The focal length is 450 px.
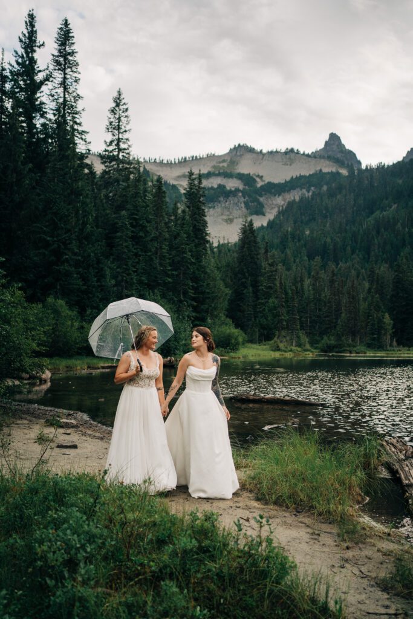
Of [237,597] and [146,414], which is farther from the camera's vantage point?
[146,414]

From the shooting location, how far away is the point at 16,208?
38562mm

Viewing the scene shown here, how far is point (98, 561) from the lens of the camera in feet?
12.0

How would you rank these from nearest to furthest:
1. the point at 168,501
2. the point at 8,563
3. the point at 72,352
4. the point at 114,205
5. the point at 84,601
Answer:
the point at 84,601
the point at 8,563
the point at 168,501
the point at 72,352
the point at 114,205

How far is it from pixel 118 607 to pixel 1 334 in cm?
1029

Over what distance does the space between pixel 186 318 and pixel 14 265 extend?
22.7m

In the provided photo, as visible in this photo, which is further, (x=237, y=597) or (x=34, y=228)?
(x=34, y=228)

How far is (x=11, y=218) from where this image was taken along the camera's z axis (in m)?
38.1

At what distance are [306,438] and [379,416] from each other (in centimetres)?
882

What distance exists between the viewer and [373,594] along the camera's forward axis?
4250 millimetres

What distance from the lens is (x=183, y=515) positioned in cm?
481

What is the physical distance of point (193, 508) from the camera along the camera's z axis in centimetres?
638

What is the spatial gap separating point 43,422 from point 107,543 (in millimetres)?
11120

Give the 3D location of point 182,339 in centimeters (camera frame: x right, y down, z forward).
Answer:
(-257, 318, 4766)

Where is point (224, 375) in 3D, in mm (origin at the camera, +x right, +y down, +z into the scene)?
(1379, 5160, 35312)

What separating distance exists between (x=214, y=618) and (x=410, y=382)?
1298 inches

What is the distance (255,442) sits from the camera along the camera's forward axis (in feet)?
42.9

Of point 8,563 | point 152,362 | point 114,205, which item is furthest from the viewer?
point 114,205

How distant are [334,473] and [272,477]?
1154 millimetres

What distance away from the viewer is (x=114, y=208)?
190 ft

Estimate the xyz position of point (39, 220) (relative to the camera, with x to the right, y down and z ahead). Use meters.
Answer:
(-15.60, -8.25, 41.81)

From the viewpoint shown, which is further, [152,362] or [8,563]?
[152,362]

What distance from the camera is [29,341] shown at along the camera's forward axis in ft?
43.9
